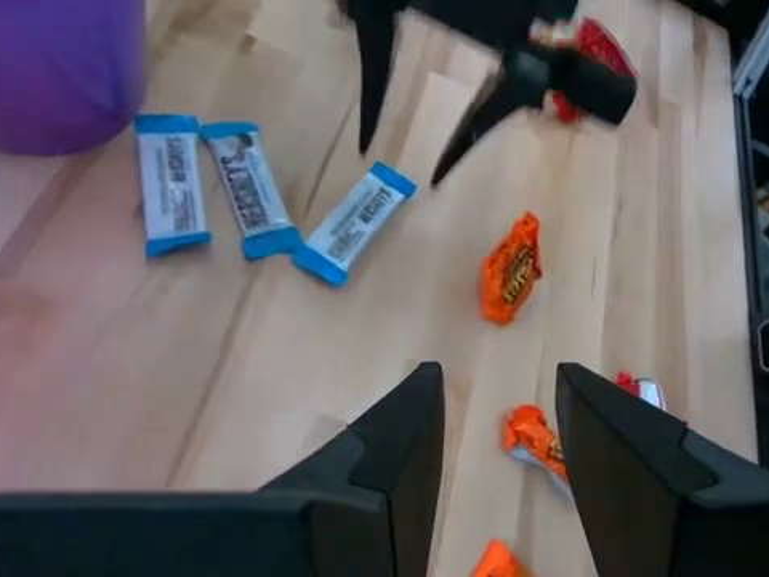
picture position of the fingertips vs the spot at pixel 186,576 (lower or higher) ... higher
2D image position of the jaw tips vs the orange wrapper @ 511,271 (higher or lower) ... lower
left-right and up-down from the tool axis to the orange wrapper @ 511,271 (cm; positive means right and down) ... (2.6, 4.6)
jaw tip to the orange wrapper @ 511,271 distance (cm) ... 23.1
